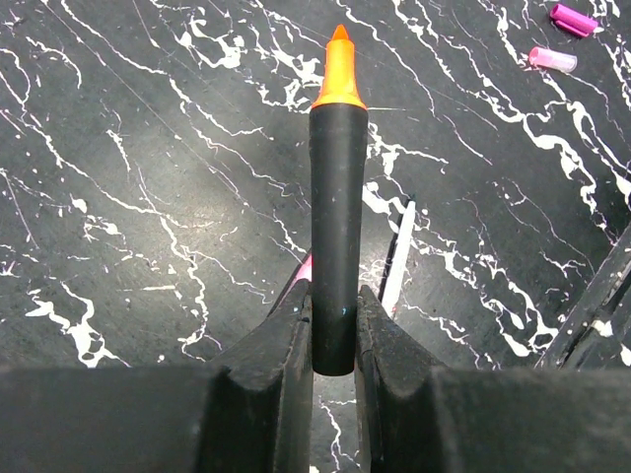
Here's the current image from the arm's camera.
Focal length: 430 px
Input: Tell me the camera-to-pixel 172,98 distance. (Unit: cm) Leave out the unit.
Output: 27.6
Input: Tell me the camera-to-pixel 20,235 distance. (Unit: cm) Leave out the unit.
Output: 24.7
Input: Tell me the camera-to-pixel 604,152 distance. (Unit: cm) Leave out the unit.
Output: 35.2
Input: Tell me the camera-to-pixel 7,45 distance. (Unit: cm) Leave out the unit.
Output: 25.8
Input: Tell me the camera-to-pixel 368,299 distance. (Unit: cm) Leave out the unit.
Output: 12.3
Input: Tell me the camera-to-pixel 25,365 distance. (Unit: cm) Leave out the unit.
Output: 24.0
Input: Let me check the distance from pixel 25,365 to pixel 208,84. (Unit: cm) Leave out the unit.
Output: 19.6
